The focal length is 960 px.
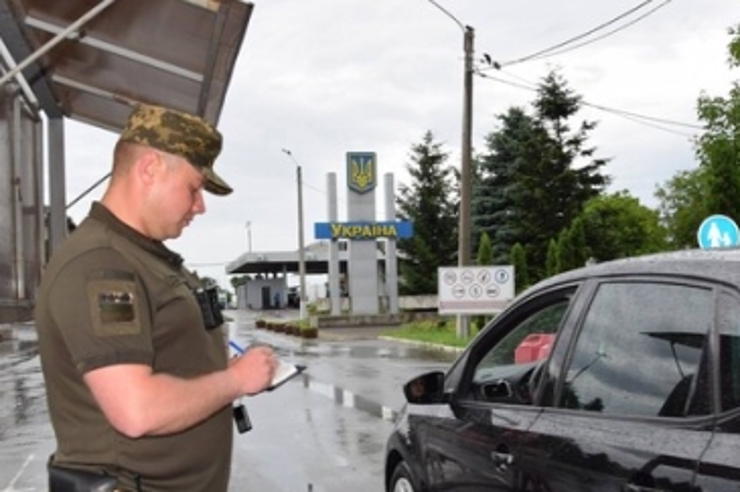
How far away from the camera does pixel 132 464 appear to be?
2.32m

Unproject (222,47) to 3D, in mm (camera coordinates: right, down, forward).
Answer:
(-646, -874, 4315)

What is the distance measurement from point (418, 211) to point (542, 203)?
1700 cm

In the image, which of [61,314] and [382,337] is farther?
[382,337]

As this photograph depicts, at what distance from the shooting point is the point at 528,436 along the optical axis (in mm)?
3311

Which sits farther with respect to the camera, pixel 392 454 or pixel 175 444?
pixel 392 454

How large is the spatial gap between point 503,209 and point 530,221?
2761 mm

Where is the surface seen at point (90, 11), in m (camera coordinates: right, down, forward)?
(-1.08, -0.91, 3.85)

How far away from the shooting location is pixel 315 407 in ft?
42.2

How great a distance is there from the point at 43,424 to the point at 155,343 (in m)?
10.7

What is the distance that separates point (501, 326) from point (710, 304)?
4.78 ft

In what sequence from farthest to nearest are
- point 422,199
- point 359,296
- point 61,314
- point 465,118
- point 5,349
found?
1. point 422,199
2. point 359,296
3. point 5,349
4. point 465,118
5. point 61,314

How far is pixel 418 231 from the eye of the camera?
209 feet

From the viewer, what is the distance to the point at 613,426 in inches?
111

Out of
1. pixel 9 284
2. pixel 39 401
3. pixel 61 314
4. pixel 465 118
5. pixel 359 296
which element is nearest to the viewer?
pixel 61 314

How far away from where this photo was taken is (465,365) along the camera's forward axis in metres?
4.21

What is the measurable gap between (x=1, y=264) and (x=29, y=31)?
1056 millimetres

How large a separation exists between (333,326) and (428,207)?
24234 millimetres

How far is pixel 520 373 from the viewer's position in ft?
13.0

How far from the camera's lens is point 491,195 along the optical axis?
5159cm

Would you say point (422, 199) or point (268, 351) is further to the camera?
point (422, 199)

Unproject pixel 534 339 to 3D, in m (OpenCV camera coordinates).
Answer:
(0.70, 0.40, 4.02)

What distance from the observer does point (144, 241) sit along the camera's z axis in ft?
8.07
